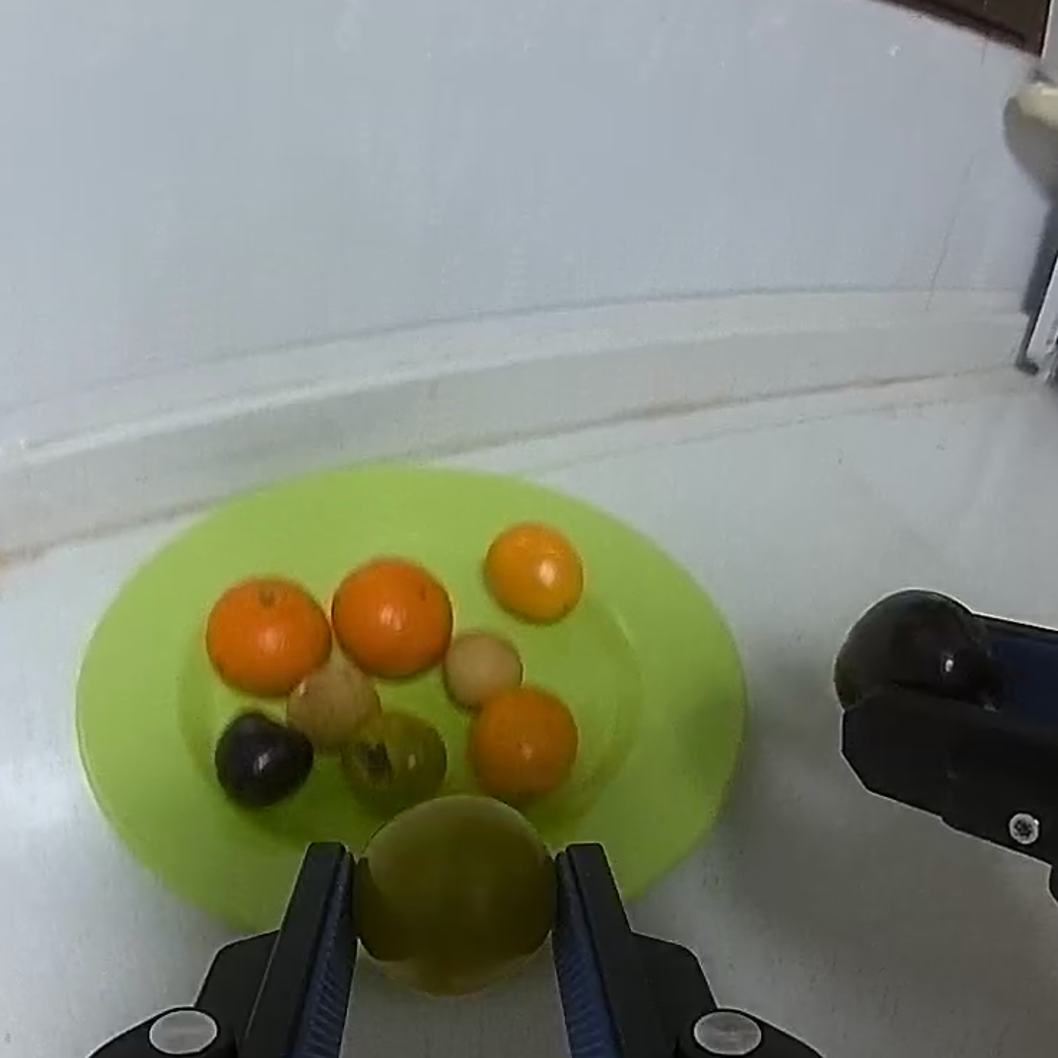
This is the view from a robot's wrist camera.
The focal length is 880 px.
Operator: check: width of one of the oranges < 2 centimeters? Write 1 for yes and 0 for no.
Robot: 0
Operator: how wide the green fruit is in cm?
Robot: About 2.7 centimeters.
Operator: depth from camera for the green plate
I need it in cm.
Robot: About 28.2 centimeters.
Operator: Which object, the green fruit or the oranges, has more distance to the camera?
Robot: The oranges.
